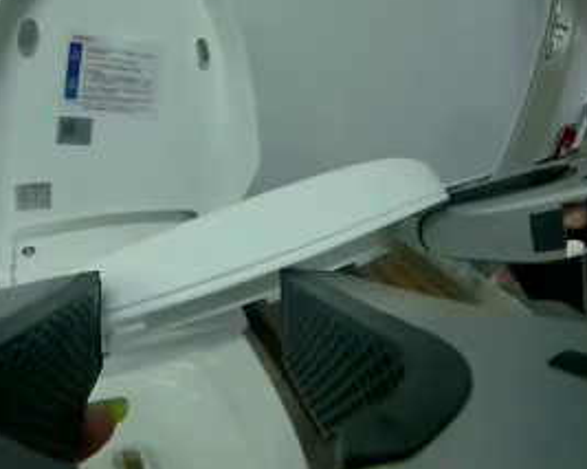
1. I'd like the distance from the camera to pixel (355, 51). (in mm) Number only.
741
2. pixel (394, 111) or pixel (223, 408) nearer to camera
pixel (223, 408)
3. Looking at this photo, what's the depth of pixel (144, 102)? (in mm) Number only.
420
